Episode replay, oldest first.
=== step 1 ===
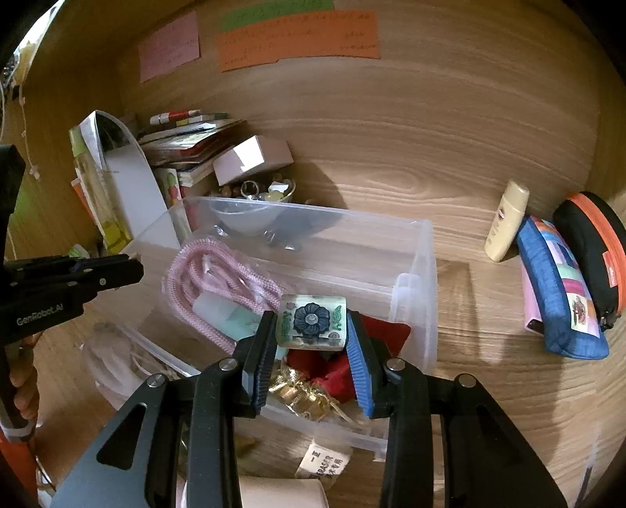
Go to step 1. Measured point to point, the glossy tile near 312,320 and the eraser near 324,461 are 8.3 cm apart.
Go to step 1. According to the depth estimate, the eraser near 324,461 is 9.8 cm from the camera.
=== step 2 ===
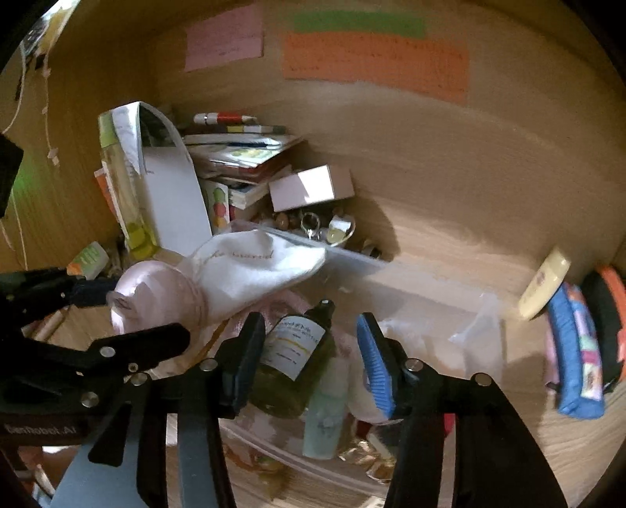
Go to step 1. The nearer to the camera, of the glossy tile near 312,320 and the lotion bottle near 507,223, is the glossy tile.
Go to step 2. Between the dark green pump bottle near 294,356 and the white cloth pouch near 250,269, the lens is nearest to the dark green pump bottle.
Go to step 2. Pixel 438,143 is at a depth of 21.0 cm.
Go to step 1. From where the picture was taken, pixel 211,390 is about 6.1 cm away.
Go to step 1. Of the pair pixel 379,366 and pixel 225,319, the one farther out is pixel 225,319.
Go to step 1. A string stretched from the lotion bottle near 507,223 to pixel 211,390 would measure 30.2 cm.
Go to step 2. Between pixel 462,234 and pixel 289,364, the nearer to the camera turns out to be pixel 289,364.
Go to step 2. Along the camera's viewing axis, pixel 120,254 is 29.3 cm out.
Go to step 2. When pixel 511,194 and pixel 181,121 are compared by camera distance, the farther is pixel 181,121.
